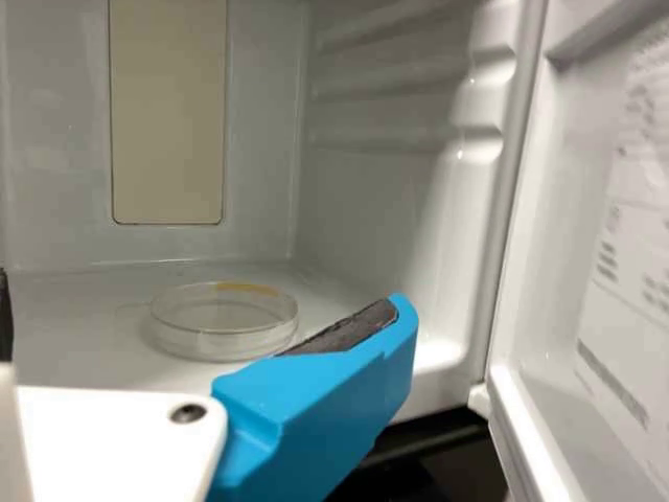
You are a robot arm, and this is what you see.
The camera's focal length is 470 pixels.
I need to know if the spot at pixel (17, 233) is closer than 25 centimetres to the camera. No.
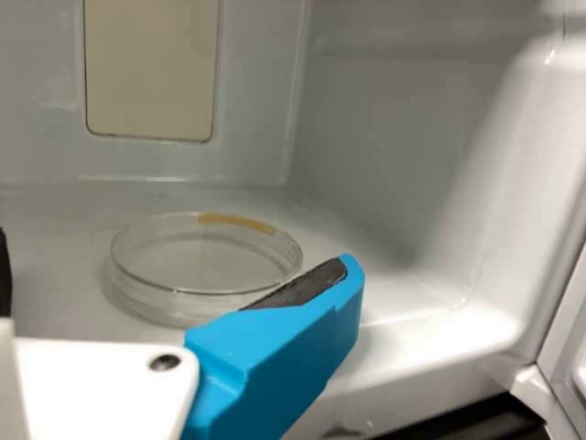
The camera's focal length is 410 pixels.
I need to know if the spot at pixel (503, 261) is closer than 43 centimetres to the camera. Yes.
